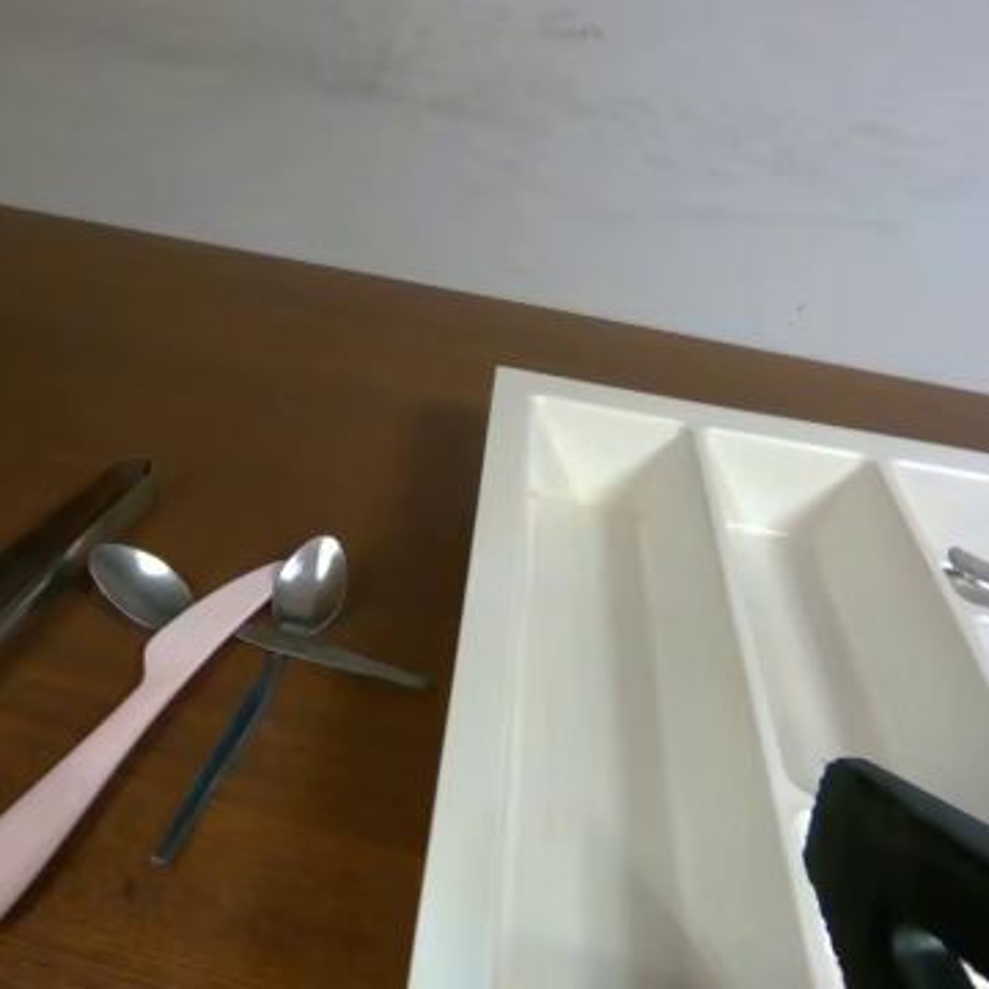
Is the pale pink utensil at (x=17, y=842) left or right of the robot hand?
Left, I think.
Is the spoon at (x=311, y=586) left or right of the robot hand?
Left, I think.
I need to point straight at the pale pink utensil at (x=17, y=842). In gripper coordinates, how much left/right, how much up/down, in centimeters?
It's 10.7 centimeters left and 12.6 centimeters down.
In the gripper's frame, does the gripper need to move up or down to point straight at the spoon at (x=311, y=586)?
Move down.
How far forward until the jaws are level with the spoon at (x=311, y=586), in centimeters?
About 21.7 centimeters.
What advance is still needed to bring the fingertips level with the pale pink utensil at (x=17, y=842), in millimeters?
About 111 millimeters.
